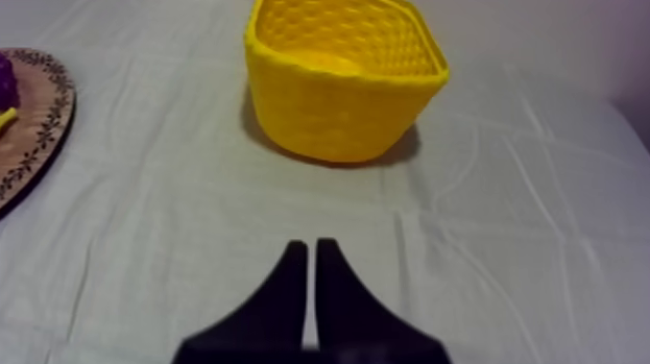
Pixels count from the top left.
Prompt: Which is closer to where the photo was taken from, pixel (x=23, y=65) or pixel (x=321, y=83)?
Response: pixel (x=321, y=83)

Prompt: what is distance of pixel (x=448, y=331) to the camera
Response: 0.280 m

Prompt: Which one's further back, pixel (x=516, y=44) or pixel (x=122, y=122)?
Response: pixel (x=516, y=44)

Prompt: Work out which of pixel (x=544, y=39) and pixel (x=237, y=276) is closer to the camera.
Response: pixel (x=237, y=276)

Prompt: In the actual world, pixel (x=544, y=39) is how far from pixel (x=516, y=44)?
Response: 0.055 m

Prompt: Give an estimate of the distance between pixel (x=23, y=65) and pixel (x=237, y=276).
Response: 0.372 m

